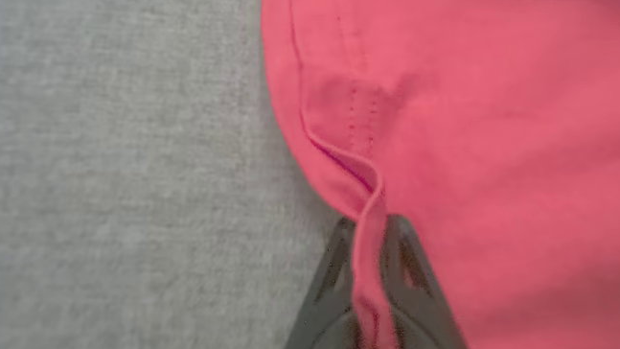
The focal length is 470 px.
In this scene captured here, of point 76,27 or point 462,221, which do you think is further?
point 76,27

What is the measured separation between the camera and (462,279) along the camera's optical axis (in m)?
0.093

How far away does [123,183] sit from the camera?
10.5 centimetres

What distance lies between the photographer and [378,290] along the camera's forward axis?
0.080 metres

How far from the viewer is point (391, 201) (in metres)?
0.102

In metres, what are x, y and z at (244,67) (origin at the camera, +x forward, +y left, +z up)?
(0.123, 0.016, 0.027)

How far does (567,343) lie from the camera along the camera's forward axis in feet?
0.307

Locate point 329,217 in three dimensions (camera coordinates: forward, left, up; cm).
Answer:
(10.8, -0.4, -1.0)

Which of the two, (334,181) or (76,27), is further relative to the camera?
(76,27)

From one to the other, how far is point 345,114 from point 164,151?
0.041m

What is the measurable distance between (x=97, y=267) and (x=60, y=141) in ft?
0.098

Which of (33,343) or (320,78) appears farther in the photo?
(320,78)

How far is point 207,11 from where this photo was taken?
13.0cm

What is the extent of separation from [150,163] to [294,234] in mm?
35

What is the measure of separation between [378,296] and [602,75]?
91mm

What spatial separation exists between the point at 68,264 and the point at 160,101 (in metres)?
0.041

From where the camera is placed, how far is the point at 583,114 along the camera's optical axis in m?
0.109

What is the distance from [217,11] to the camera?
130 mm

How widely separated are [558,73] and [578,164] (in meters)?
0.029

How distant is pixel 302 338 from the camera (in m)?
0.071

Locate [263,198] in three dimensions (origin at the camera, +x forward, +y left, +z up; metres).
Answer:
(0.107, 0.010, -0.006)
